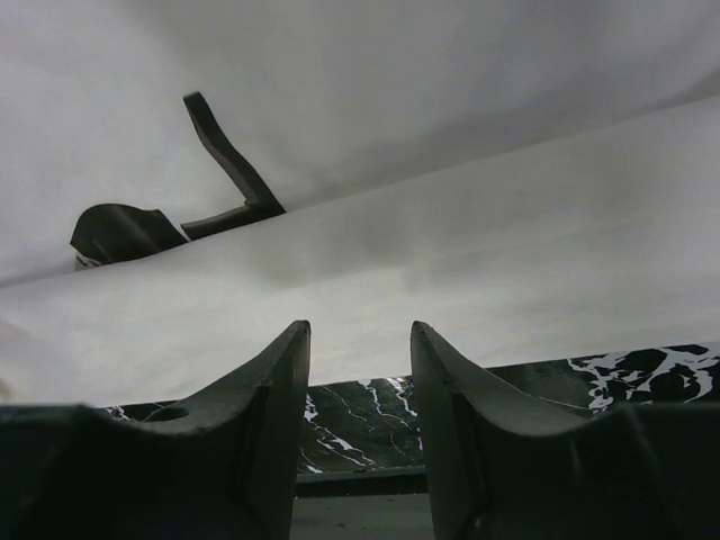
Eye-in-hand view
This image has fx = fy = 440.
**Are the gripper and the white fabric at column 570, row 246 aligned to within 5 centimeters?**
no

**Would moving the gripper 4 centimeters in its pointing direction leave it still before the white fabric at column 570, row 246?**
no

